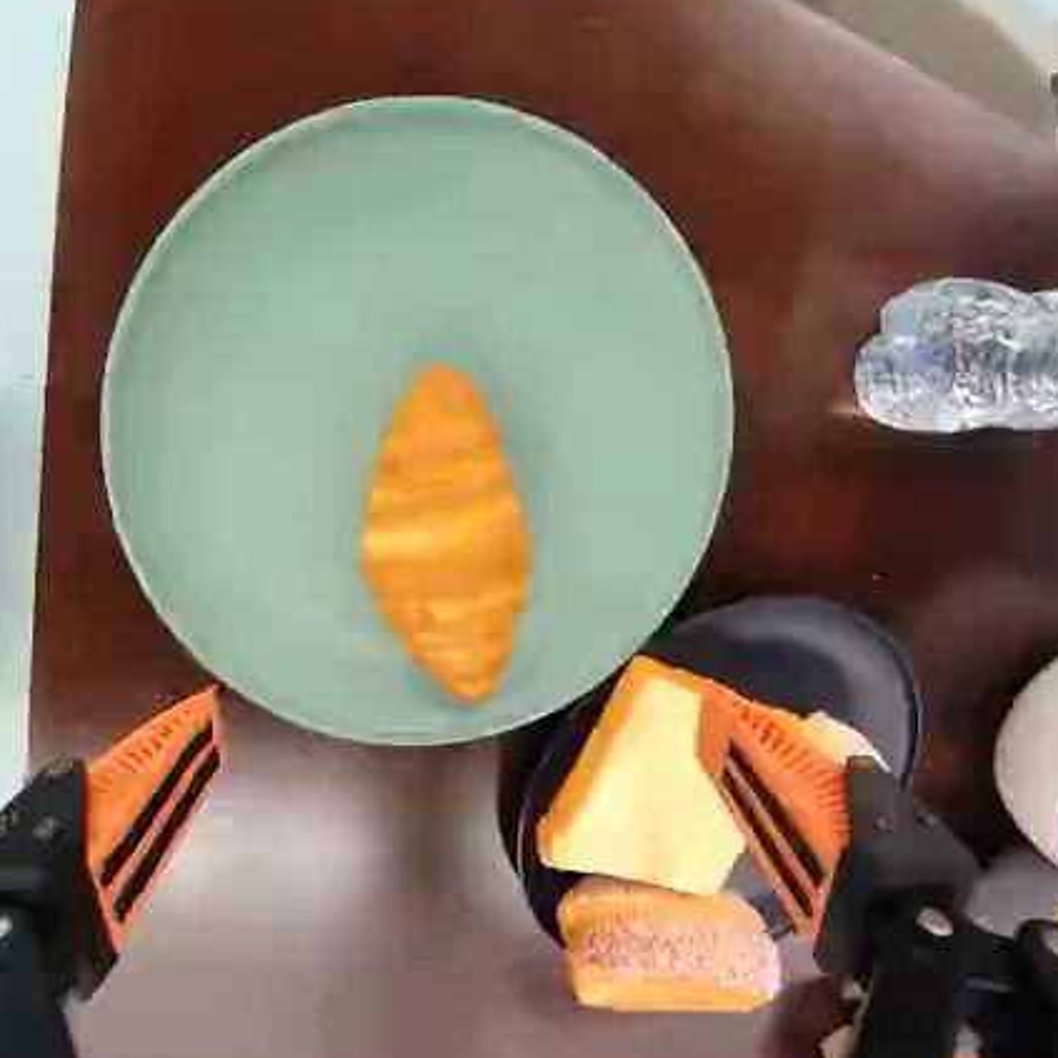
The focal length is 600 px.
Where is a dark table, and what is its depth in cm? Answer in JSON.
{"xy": [258, 936], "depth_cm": 31.5}
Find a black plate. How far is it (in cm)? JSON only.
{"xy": [861, 661], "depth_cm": 33.7}
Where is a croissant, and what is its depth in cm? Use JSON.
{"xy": [448, 534], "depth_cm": 22.2}
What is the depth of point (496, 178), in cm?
21.2
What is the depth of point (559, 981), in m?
0.38
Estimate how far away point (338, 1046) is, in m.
0.35
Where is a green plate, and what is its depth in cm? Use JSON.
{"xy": [213, 333], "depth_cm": 21.0}
